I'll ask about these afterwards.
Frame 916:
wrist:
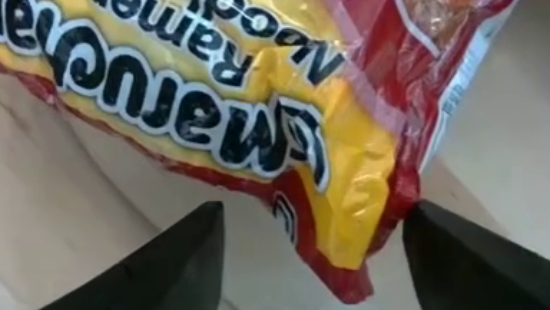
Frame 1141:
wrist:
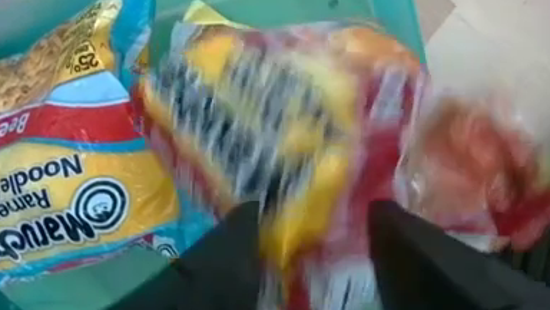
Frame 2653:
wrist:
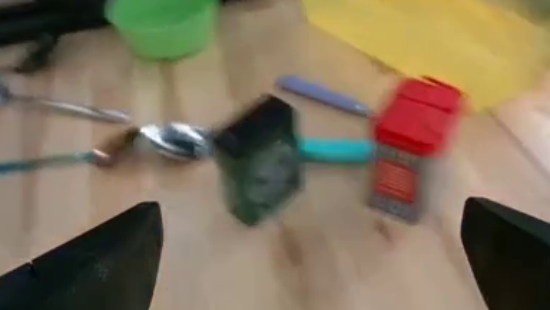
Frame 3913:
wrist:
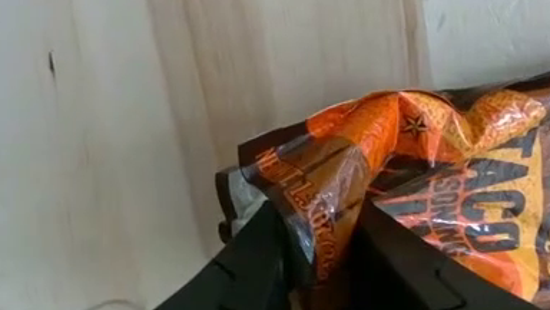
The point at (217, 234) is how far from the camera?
Seen from the camera, the point at (217, 234) lies at a depth of 14.5 cm.
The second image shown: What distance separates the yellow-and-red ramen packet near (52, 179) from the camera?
Measured from the camera, the yellow-and-red ramen packet near (52, 179) is 19.2 cm away.
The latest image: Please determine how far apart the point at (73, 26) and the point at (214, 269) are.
Measured in 3D, the distance from the point at (73, 26) to the point at (214, 269) is 9.0 cm.
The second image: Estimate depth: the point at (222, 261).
The estimated depth of the point at (222, 261) from the camera is 7.6 cm.
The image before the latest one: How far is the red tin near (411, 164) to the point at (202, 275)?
Between the red tin near (411, 164) and the point at (202, 275), the distance is 16.1 cm.
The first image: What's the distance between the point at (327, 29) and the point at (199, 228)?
The estimated distance from the point at (199, 228) to the point at (327, 29) is 4.4 cm.
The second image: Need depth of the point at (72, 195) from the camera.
The z-distance from the camera to the point at (72, 195) is 19.0 cm.
